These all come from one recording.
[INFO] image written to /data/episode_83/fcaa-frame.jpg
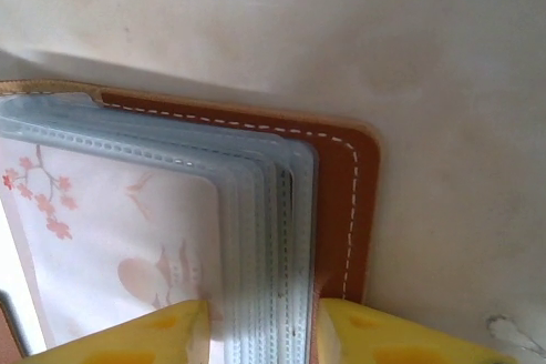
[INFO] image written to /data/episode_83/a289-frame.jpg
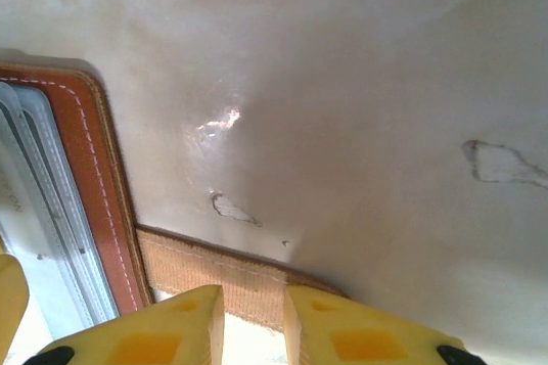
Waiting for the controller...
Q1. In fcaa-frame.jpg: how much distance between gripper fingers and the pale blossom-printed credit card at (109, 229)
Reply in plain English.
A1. The pale blossom-printed credit card at (109, 229) sits 3.8 cm from the gripper's fingertips.

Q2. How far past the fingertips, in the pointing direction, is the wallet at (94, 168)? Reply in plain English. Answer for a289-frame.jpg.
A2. In the gripper's forward direction, the gap from the tips to the wallet at (94, 168) measures 1.2 cm.

